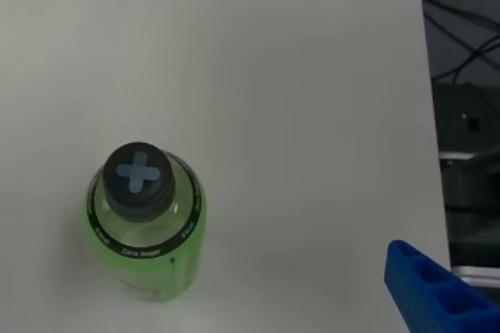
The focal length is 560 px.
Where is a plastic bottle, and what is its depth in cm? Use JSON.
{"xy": [145, 217], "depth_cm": 24.3}
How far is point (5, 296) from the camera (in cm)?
41.0
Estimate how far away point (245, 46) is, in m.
0.505
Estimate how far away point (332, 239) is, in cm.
42.8
